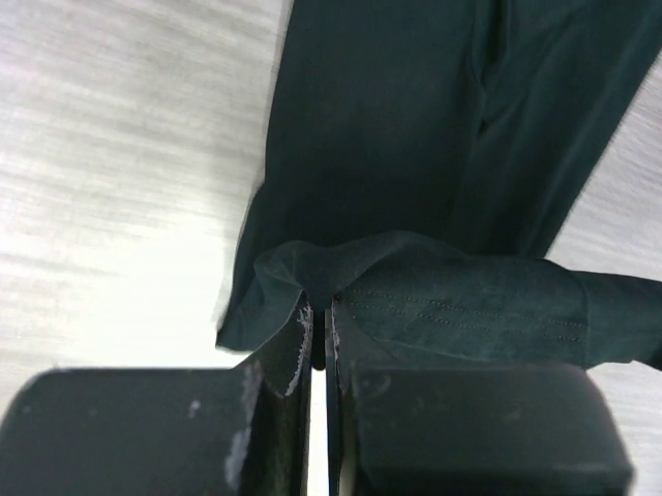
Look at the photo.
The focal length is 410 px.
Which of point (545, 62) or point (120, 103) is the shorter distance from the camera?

point (120, 103)

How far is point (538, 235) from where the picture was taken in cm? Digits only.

30.3

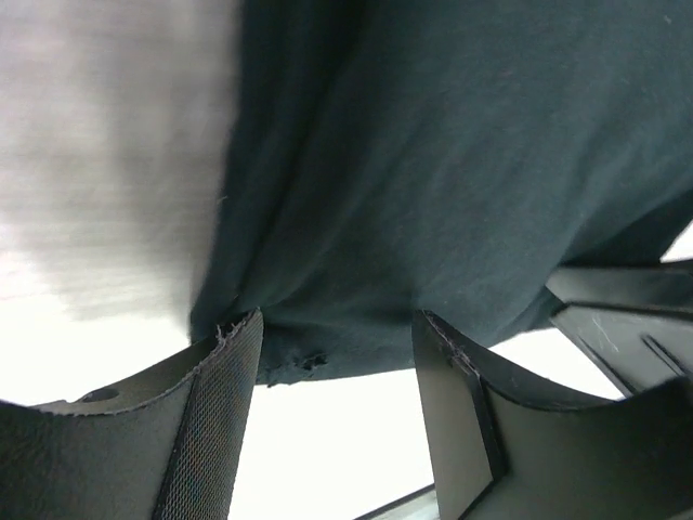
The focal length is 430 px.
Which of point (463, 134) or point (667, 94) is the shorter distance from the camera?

point (463, 134)

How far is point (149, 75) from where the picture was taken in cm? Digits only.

9.5

